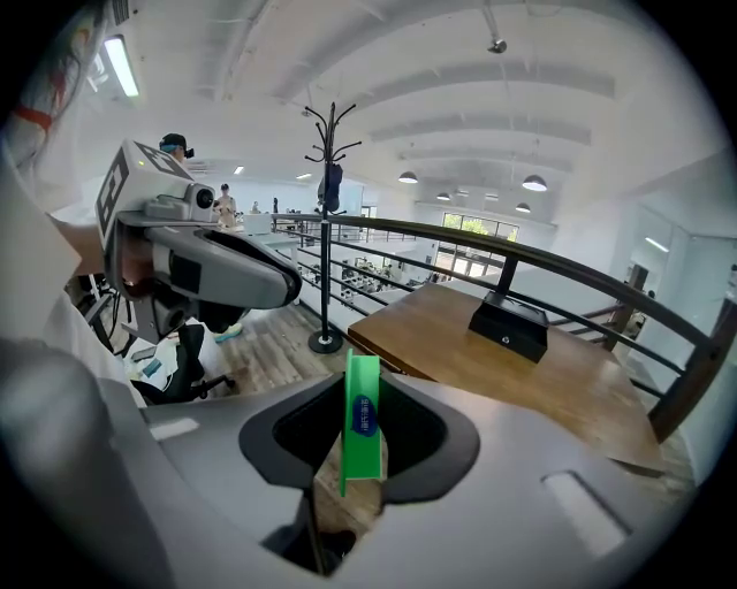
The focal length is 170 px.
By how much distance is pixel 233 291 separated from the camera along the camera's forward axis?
87 mm

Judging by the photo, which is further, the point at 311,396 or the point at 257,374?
the point at 257,374

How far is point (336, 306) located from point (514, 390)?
1.614 meters

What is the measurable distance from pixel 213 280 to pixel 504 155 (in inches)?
228.78

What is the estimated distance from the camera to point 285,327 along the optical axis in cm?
158.0

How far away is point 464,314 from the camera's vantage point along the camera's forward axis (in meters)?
0.593

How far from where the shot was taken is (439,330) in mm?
490

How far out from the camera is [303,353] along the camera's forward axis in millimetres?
1306

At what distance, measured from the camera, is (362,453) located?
0.251 feet

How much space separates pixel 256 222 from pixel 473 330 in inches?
92.69

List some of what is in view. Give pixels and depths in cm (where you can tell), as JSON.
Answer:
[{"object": "white ribbed ceiling", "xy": [461, 70]}, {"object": "black coat stand", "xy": [325, 231], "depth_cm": 107.4}]

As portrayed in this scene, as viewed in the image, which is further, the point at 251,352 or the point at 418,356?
the point at 251,352

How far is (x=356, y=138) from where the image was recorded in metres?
3.979

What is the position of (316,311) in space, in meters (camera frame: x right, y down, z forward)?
(-0.542, 0.205, 1.789)

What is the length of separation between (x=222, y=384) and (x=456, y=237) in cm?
169.0

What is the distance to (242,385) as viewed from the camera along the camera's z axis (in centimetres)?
93.0

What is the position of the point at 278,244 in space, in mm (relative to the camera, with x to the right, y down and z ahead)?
(-856, -455, 1533)

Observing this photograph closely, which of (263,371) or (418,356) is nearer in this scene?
(418,356)
